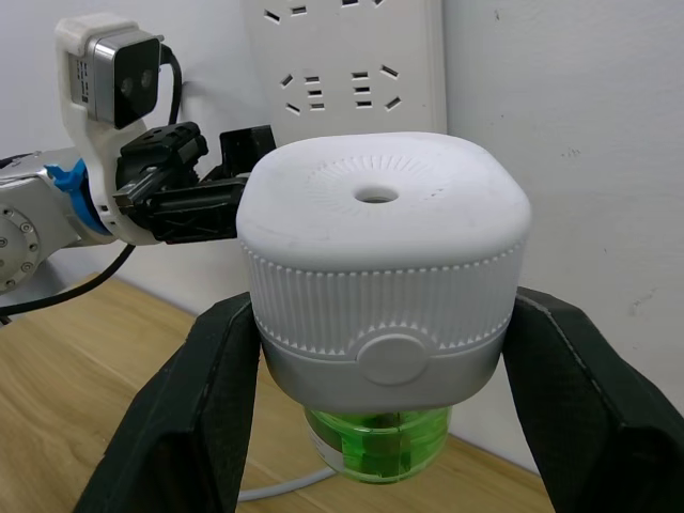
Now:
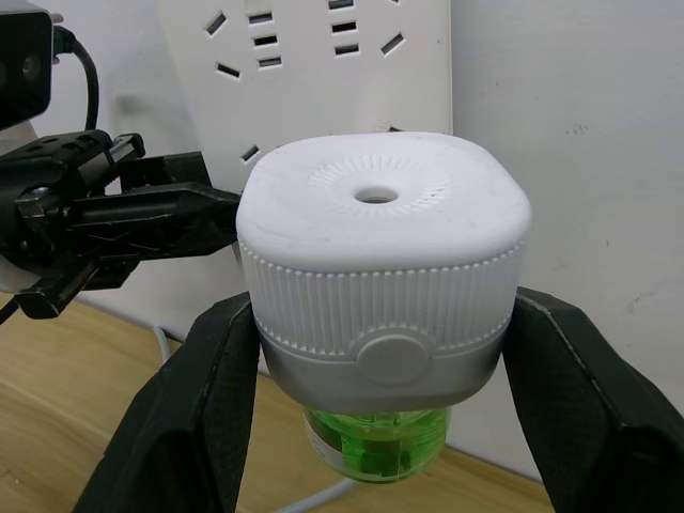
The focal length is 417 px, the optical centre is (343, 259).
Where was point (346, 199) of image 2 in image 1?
moved
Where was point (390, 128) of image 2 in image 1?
hidden
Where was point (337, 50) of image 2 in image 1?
[358, 103]
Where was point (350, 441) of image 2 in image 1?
on the gripper
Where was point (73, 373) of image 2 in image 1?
[149, 357]
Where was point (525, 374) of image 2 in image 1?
on the gripper
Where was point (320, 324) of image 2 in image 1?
moved
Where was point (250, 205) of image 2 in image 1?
on the gripper
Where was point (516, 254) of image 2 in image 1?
on the gripper
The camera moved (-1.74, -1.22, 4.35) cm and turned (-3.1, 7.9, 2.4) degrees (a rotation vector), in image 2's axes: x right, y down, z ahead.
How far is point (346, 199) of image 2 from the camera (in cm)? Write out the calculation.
In image 1: it moved, so can't triangulate
Depth ≈ 8.2 cm
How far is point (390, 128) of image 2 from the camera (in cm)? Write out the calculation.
In image 1: hidden, so can't triangulate
Depth ≈ 14.0 cm
